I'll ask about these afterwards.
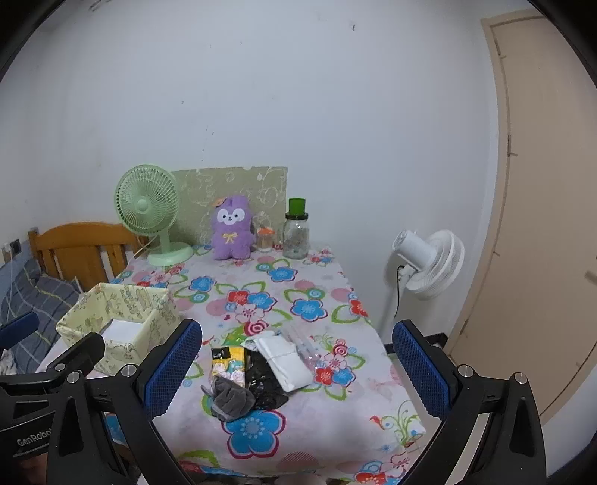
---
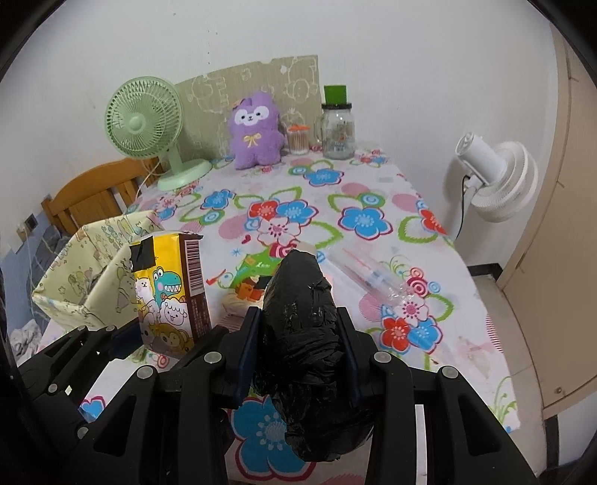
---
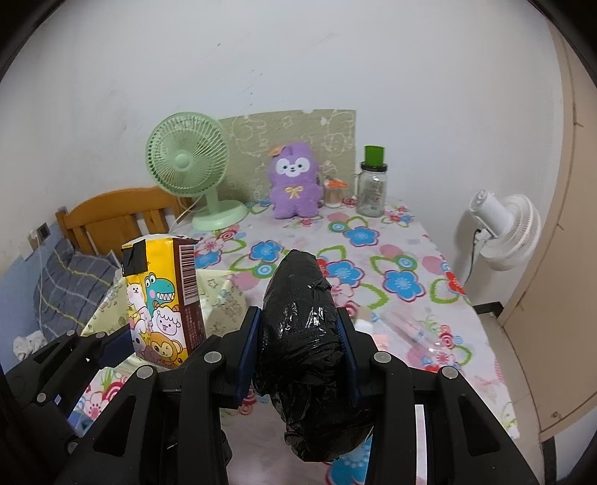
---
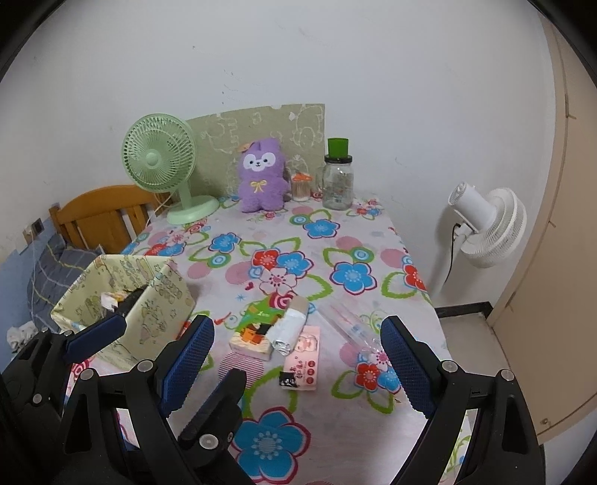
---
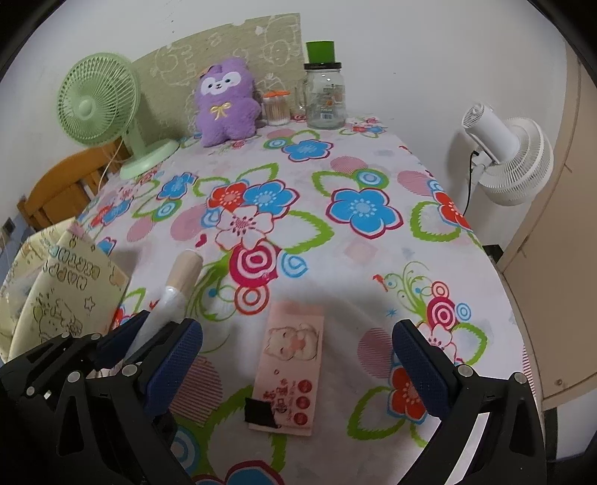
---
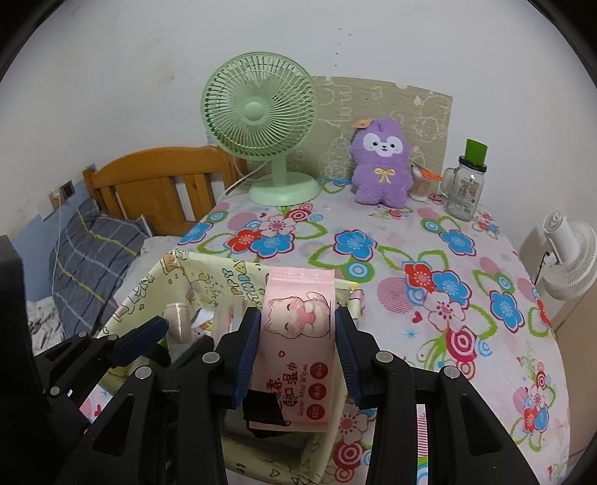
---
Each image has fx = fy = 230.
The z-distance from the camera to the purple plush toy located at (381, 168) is 17.2 in.
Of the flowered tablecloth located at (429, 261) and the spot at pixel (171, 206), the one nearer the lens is the flowered tablecloth located at (429, 261).
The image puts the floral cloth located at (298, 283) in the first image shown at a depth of 23.3 in.
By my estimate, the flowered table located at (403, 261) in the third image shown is 16.9 in from the camera.
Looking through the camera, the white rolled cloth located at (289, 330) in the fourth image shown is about 10.6 in away.
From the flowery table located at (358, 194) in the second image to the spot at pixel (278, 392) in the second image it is 14.4 in.
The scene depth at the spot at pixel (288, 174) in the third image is 22.7 in.
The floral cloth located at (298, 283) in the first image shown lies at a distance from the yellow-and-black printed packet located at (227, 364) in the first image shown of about 13.0 in.
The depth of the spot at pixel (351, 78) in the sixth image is 16.6 in.
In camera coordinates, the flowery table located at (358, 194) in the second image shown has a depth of 15.3 in.
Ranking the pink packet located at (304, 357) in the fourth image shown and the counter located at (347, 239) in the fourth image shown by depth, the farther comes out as the counter.
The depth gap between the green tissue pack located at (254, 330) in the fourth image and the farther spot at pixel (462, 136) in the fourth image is 10.6 in.
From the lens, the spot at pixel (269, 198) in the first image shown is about 31.2 in away.
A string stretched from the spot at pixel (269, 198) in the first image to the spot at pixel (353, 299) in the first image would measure 18.3 in.
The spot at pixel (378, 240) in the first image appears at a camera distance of 35.4 in.
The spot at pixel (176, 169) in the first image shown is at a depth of 27.8 in.
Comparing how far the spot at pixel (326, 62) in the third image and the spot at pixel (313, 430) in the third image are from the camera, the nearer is the spot at pixel (313, 430) in the third image.
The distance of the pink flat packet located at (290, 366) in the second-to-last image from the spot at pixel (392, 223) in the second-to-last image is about 6.5 in.
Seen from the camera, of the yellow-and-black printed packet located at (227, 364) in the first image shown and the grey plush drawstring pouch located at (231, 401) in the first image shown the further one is the yellow-and-black printed packet.
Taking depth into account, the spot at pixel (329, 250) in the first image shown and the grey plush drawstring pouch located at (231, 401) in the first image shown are 25.3 in apart.
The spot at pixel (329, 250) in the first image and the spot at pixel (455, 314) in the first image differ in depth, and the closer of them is the spot at pixel (329, 250) in the first image.
